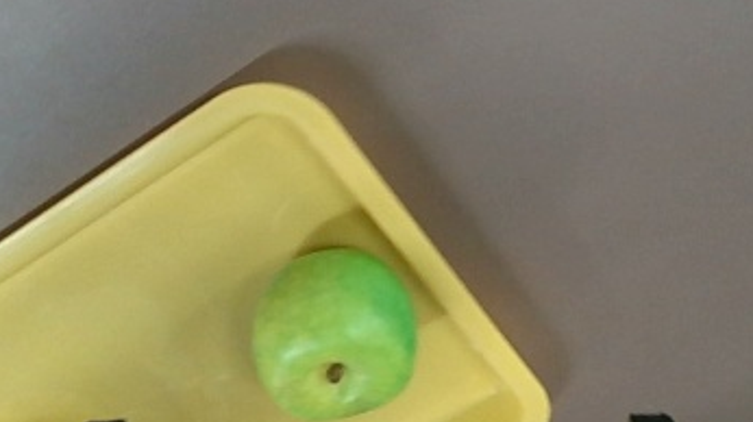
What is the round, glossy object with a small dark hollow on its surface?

A green apple

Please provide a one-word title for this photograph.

Apple

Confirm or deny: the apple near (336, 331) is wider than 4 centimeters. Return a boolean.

true

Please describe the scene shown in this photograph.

A green apple rests inside a shallow yellow tray with rounded corners, which lies on a plain greyish-brown surface. The tray extends beyond the left and bottom edges of the view, and small dark tips are visible along the bottom edge.

